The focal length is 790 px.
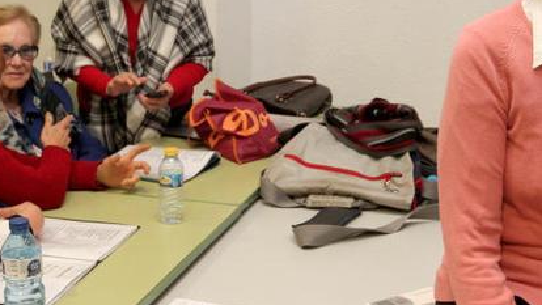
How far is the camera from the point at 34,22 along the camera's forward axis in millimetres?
2589

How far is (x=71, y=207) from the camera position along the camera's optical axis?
7.30ft

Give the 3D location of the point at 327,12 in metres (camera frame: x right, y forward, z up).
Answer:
(0.27, 3.69, 0.66)

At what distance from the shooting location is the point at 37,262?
1.49 meters

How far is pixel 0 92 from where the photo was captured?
7.76 ft

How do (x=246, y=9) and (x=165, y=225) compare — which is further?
(x=246, y=9)

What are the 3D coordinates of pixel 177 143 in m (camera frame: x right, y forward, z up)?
(-0.35, 2.93, 0.03)

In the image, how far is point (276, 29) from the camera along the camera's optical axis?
12.4 ft

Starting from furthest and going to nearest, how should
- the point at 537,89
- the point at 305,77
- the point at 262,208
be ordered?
the point at 305,77 > the point at 262,208 > the point at 537,89

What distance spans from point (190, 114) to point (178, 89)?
0.58 ft

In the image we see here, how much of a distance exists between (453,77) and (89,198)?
4.21 feet

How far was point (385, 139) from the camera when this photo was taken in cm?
242

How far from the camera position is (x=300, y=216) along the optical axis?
228 centimetres

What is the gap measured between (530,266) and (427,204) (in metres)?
0.86

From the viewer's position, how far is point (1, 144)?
2.17 metres

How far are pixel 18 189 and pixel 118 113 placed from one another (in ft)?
3.38

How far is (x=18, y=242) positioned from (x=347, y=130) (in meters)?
1.19

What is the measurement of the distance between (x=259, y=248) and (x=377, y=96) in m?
1.84

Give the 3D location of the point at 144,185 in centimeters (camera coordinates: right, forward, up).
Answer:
(-39, 244, -10)

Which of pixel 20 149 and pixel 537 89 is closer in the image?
pixel 537 89

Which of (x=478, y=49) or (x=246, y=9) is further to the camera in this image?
(x=246, y=9)

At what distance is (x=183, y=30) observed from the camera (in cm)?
299

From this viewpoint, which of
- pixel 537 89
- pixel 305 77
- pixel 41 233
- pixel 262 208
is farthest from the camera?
pixel 305 77
